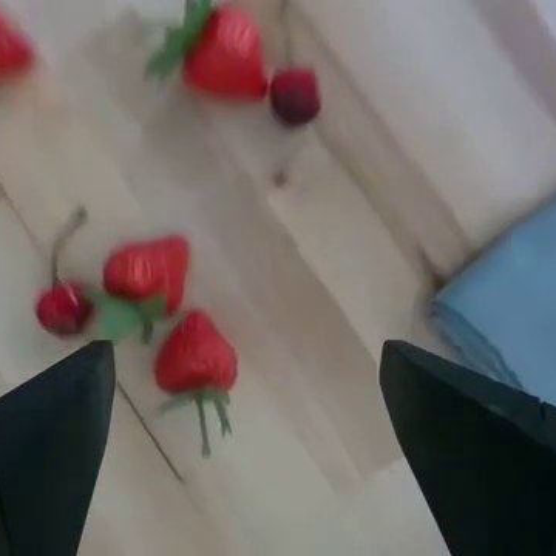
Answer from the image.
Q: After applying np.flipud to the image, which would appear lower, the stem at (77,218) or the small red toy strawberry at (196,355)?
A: the stem
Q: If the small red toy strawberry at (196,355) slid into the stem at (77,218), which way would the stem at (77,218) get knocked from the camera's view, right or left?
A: left
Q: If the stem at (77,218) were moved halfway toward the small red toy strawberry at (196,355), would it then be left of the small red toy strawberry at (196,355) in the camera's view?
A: yes
